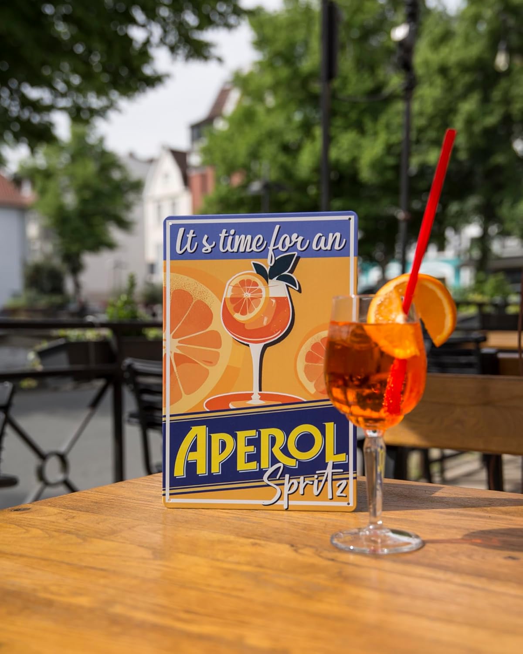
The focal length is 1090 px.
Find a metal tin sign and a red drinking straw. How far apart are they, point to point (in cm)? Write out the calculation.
Metal tin sign: at (255, 361), depth: about 115.5 cm
Red drinking straw: at (414, 270), depth: about 102.4 cm
Offset in the image plane: about 17.5 cm
Depth offset = 115.5 - 102.4 = 13.1 cm
Total distance = sqrt(offset in the image plane^2 + depth offset^2) = sqrt(17.5^2 + 13.1^2) = 21.9 cm
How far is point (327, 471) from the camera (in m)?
1.132
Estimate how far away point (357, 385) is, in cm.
100.7
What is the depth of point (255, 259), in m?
1.159
